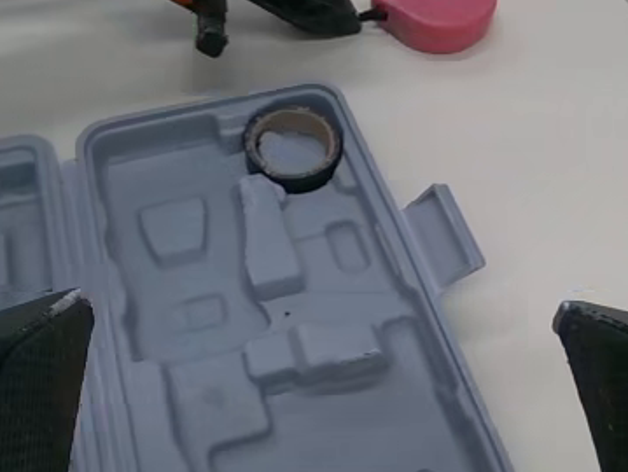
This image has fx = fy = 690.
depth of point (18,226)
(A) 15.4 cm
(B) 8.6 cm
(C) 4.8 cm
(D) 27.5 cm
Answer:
(D)
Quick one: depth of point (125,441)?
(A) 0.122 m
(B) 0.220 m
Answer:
(B)
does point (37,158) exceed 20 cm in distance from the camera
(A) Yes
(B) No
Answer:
(A)
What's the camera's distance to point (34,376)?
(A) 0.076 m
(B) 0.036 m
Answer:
(A)
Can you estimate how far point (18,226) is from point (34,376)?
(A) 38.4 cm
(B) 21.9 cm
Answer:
(B)
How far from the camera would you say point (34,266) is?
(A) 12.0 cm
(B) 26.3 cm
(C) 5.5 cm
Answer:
(B)
